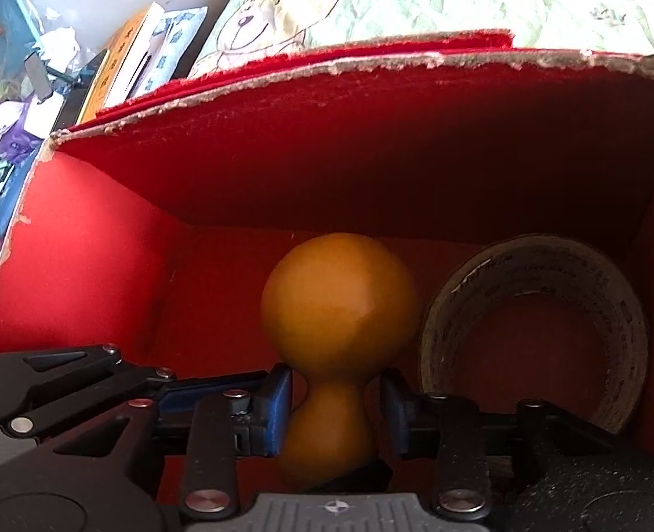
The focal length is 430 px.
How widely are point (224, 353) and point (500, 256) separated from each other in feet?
0.506

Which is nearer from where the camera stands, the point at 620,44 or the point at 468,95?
the point at 468,95

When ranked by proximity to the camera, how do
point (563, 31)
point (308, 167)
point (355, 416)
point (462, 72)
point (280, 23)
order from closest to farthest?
1. point (462, 72)
2. point (355, 416)
3. point (308, 167)
4. point (563, 31)
5. point (280, 23)

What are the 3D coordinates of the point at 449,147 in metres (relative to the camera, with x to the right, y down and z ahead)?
(0.035, -0.034, 0.118)

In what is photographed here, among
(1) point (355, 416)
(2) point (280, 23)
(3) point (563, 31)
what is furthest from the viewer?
(2) point (280, 23)

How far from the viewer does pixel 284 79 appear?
107 millimetres

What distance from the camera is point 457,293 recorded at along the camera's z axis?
13.2cm

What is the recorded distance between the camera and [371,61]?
0.094 metres

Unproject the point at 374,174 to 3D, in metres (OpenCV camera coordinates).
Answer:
(0.017, -0.032, 0.148)

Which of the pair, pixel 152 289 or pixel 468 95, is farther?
pixel 152 289

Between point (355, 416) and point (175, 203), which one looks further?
point (175, 203)

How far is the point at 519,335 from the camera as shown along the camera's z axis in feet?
0.517

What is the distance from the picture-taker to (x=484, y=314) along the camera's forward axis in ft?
0.537

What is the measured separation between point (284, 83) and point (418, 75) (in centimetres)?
3.7

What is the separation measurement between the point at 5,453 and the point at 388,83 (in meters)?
0.138

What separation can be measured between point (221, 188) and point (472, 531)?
177 mm

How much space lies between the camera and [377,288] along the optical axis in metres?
0.116

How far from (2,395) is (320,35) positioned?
293 mm

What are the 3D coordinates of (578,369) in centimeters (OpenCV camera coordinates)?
(9.6, 4.0, 14.2)

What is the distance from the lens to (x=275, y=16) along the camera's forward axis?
0.321 meters

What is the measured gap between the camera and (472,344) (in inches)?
6.49

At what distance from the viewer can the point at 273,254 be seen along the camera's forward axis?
0.230 meters

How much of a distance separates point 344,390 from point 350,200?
0.274 ft
